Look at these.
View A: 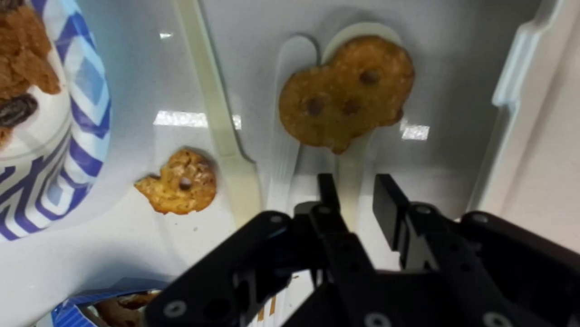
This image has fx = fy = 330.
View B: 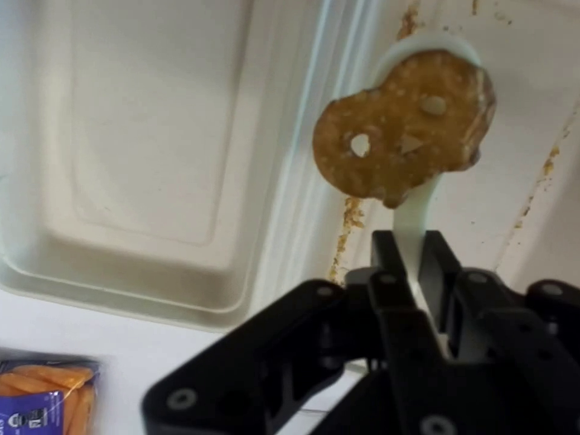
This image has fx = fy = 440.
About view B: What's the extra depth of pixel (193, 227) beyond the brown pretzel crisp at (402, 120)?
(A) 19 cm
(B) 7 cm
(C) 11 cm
(C)
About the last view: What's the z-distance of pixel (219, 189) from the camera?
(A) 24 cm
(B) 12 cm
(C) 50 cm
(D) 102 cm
(A)
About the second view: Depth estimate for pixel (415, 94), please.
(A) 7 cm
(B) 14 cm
(B)
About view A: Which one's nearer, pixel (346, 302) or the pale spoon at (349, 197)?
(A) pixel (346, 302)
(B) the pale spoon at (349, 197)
(A)
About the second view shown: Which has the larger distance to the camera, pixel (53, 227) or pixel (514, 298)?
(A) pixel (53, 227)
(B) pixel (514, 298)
(A)
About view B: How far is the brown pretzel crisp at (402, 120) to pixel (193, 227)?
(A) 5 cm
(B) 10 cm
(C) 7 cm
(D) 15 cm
(D)
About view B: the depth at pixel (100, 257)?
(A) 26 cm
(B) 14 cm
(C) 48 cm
(A)
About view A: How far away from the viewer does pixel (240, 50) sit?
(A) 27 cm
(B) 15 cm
(B)
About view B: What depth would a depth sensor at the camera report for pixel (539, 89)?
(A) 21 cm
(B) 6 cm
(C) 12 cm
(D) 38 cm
(A)
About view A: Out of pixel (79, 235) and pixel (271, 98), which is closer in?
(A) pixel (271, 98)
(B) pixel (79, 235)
(A)
